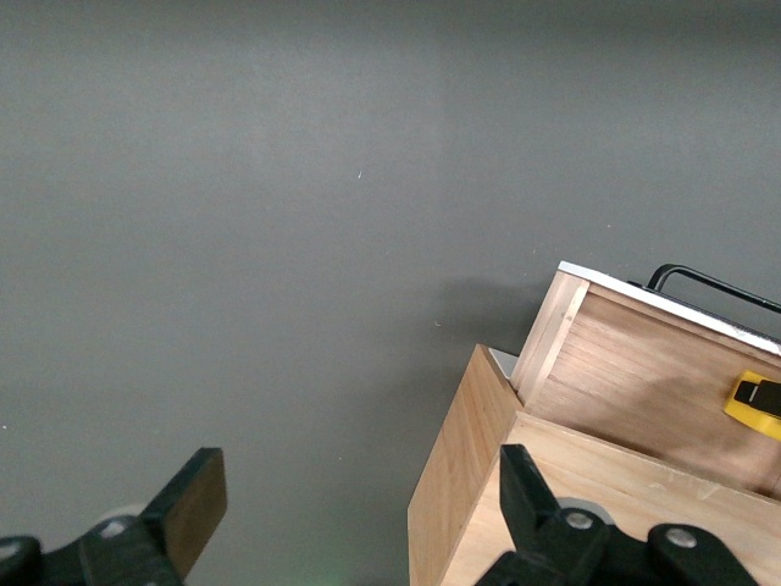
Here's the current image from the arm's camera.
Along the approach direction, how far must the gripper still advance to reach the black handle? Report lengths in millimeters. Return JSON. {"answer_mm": 271}
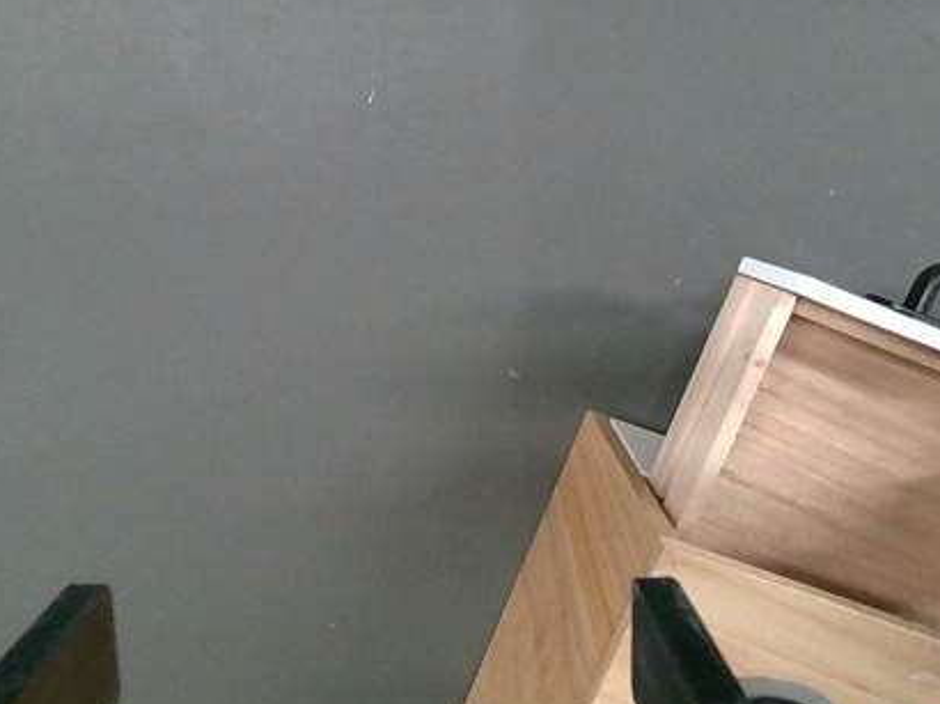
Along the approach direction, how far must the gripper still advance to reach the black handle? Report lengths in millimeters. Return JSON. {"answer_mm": 280}
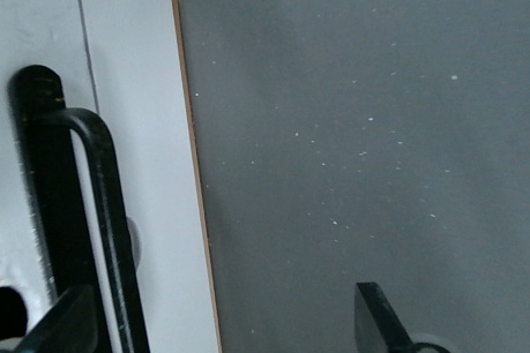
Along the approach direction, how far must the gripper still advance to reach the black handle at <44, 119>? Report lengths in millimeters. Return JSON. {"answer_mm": 40}
